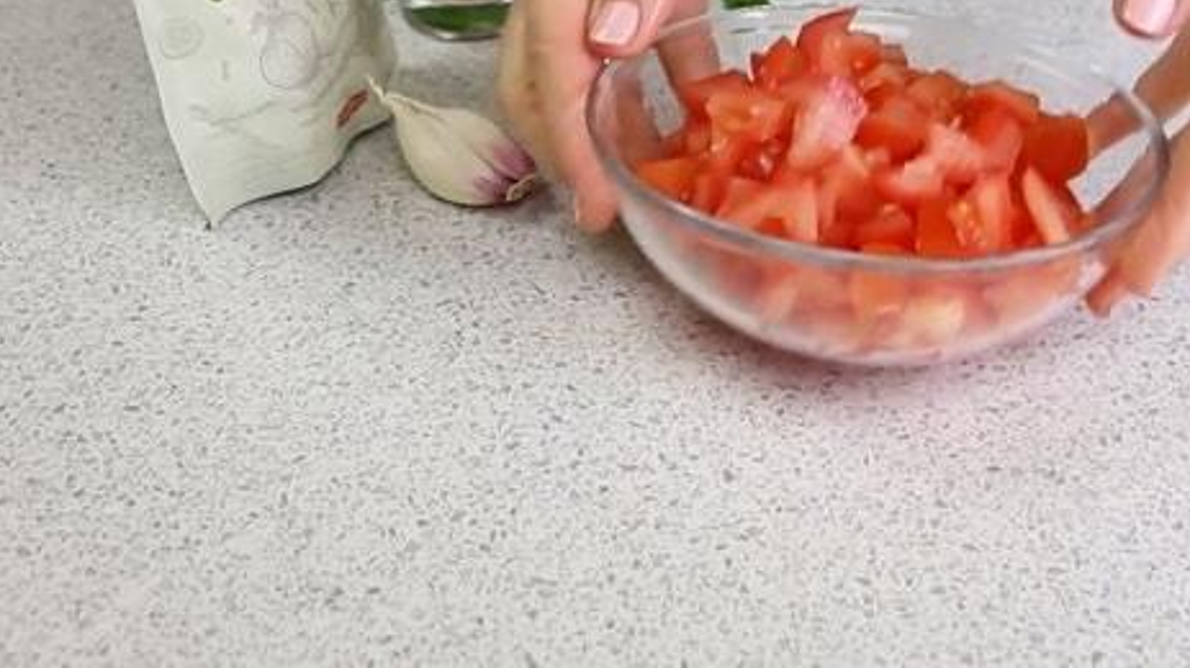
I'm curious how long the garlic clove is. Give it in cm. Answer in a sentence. That's around 4.6 centimeters.
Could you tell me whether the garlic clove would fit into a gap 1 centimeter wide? Nope
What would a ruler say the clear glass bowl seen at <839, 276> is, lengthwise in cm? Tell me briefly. Probably 11.8 centimeters.
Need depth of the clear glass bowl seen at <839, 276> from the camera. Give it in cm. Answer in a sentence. It's about 61.3 centimeters away.
